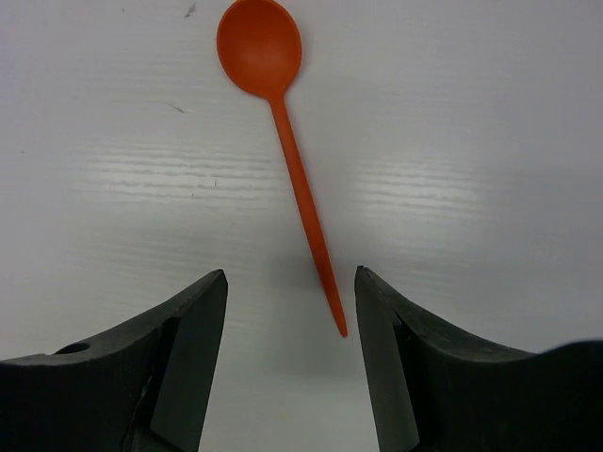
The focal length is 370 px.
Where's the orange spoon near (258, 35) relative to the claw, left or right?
My answer: left.
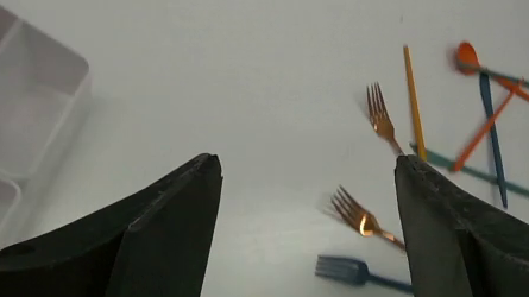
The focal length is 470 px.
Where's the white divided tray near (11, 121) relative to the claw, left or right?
My answer: left.
